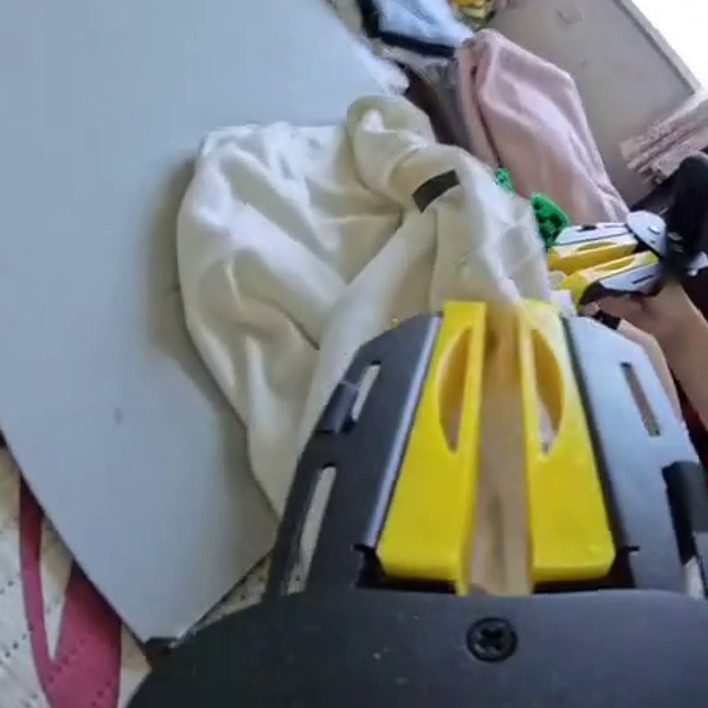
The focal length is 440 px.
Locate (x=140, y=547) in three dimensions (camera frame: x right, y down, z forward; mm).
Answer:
(-73, 62, 134)

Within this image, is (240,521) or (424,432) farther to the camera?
(240,521)

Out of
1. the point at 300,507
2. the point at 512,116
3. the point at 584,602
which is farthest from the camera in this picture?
the point at 512,116

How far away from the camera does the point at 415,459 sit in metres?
0.081

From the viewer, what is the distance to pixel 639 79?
117.2cm

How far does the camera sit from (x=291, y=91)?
31.1 centimetres

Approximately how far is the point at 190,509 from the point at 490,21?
73.51 inches

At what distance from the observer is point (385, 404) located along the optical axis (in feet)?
0.302

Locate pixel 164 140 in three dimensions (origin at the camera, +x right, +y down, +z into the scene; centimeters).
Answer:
(-10.8, -10.6, 21.5)

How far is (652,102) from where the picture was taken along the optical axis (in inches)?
46.38

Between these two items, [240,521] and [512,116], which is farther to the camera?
[512,116]

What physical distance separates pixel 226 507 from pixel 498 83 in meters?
0.523

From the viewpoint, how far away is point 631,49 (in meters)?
1.146

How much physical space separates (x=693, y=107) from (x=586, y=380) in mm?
1610

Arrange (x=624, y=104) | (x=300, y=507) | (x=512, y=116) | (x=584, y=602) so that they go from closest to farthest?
(x=584, y=602)
(x=300, y=507)
(x=512, y=116)
(x=624, y=104)

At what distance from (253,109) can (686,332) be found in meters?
0.423

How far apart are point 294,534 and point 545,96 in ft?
2.101

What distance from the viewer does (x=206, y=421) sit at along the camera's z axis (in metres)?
0.169

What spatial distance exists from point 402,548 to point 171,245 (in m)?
0.173

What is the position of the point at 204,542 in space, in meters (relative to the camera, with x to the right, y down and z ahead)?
(-0.054, 0.064, 0.147)

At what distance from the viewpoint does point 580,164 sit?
0.496m

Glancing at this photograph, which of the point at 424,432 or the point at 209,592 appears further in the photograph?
the point at 209,592

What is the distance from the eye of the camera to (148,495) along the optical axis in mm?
144
